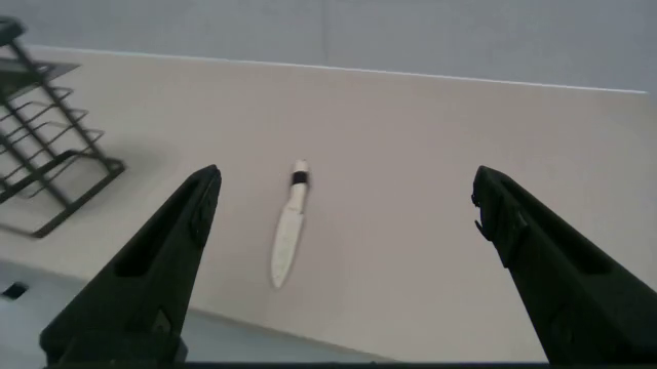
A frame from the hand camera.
need distance the spot at (x=306, y=324) to the knife at pixel (x=290, y=231) 11.4 cm
Of the knife at pixel (x=290, y=231) and the spot at (x=231, y=55), which has the smaller depth? The knife at pixel (x=290, y=231)
Looking at this photo, what's the depth of the spot at (x=404, y=28)? 63.7 cm
How far back from the lens is the spot at (x=323, y=227)? 41.6 cm
the spot at (x=306, y=324) further from lens than the spot at (x=378, y=32)
(yes/no) No
At what distance from the camera does the spot at (x=232, y=87) appear? 66.0 cm
Report the depth value at the spot at (x=411, y=100). 61.0 cm
How far would I have to move to get from the spot at (x=404, y=28) to the spot at (x=378, y=32) in a straight line? 5.1 cm
